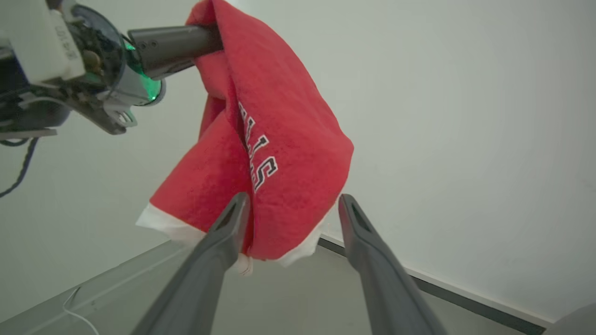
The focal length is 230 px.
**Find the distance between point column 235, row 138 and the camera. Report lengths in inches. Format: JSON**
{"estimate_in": 5.0}

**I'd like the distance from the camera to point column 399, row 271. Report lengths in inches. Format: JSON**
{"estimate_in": 2.7}

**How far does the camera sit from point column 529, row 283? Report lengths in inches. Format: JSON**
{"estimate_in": 21.1}

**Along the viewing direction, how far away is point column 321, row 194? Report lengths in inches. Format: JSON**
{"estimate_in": 4.8}

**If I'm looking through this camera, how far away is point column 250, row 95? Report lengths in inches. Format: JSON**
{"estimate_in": 4.7}

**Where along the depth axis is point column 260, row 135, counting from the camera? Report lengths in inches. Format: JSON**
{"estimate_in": 4.7}

